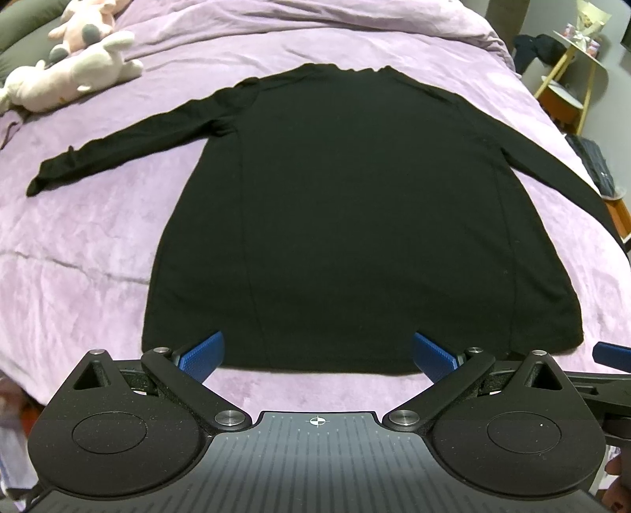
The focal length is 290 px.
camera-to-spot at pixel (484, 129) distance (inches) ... 15.9
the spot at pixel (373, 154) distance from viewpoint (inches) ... 13.8
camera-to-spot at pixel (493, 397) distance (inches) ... 2.4
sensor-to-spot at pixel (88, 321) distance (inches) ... 9.5
